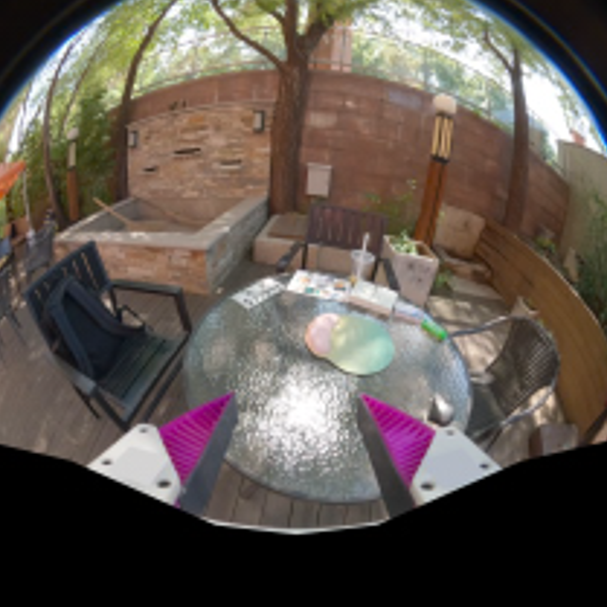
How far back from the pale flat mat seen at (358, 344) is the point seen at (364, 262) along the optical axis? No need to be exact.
0.2 m
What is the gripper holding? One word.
Nothing
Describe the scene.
An outdoor patio with a wooden deck has a round glass table with chairs around it, and a dark backpack rests on the chair to the left. On the table are pink and green round flat items, a clear cup with a straw and some other small things. Behind it are trees, a stone-clad structure and a tall reddish-brown wall.
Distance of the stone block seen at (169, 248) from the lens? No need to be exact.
1.8 m
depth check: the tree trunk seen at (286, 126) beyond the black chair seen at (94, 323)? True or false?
true
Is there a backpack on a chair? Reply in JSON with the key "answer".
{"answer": "yes"}
